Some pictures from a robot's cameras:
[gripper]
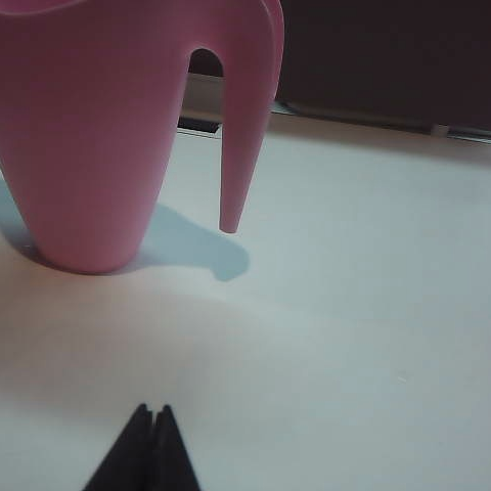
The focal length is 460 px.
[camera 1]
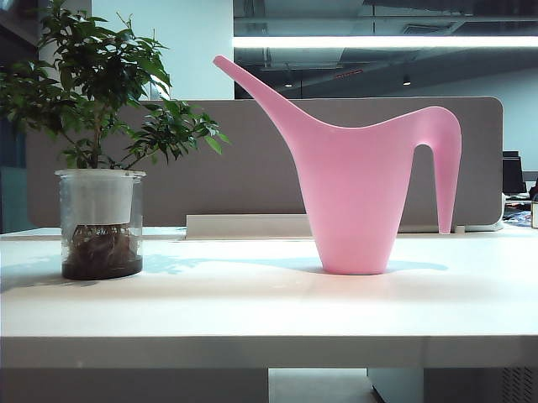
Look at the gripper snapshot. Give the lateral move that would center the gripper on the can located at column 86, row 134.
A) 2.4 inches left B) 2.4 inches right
A
